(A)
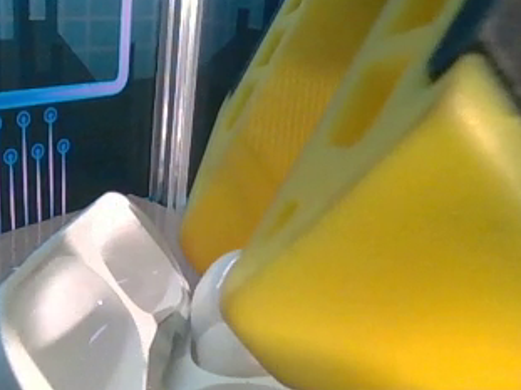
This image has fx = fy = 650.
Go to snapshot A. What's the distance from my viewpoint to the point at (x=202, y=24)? By my estimate, the point at (x=202, y=24) is 33.2 in from the camera.
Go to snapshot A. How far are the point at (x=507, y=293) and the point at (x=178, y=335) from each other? A straight line from the point at (x=507, y=293) to the point at (x=178, y=335) would be 1.8 in long.
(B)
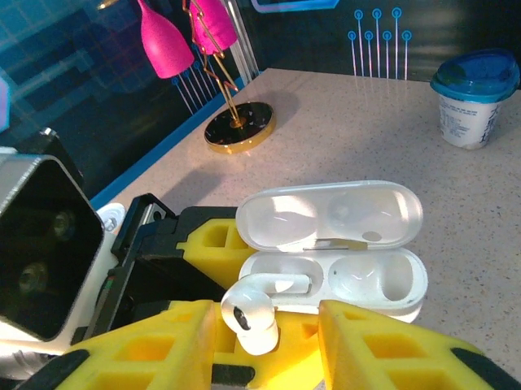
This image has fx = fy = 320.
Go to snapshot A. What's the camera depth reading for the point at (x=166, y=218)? The point at (x=166, y=218) sits 32.0 in from the camera.
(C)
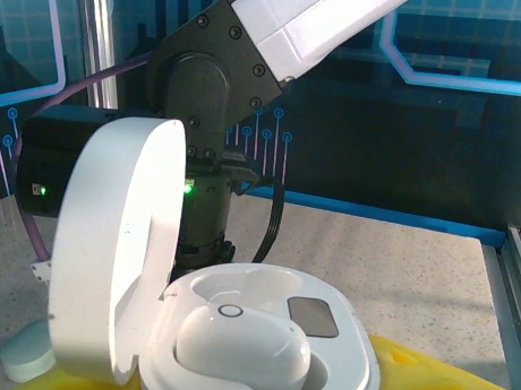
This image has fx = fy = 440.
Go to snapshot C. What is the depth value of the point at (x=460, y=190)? The point at (x=460, y=190) lies at roughly 27.0 in from the camera.
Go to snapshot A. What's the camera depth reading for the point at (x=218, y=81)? The distance from the camera to the point at (x=218, y=81) is 33.5 in.
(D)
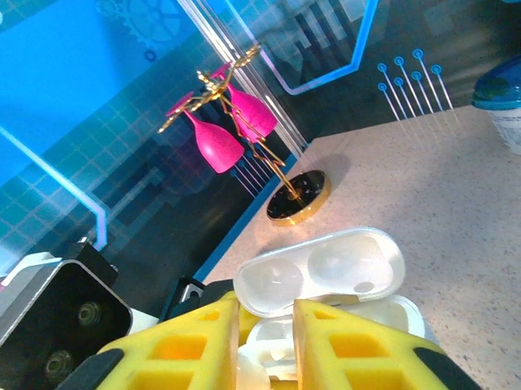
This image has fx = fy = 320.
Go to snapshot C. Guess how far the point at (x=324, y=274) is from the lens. In camera coordinates, the point at (x=324, y=274) has a depth of 21.1 in.
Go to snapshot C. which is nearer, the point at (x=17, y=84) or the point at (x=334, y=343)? For the point at (x=17, y=84) versus the point at (x=334, y=343), closer to the camera is the point at (x=334, y=343).
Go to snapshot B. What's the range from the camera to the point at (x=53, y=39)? The distance between the lens and the point at (x=53, y=39) is 22.3 in.
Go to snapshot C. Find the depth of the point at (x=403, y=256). By my estimate, the point at (x=403, y=256) is 23.1 in from the camera.
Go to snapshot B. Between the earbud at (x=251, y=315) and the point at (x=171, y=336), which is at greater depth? Of the earbud at (x=251, y=315) and the point at (x=171, y=336), the more remote from the camera is the earbud at (x=251, y=315).
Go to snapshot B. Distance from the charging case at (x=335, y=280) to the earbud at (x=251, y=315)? Straight-line distance, the earbud at (x=251, y=315) to the charging case at (x=335, y=280): 1.2 in.
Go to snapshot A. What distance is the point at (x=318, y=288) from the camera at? The point at (x=318, y=288) is at a depth of 2.4 in.
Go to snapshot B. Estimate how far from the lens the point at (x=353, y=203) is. The point at (x=353, y=203) sits 4.2 in from the camera.
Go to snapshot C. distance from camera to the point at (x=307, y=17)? The distance between the camera and the point at (x=307, y=17) comes out to 9.0 in.
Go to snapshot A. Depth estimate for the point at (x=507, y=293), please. The point at (x=507, y=293) sits 2.2 in from the camera.
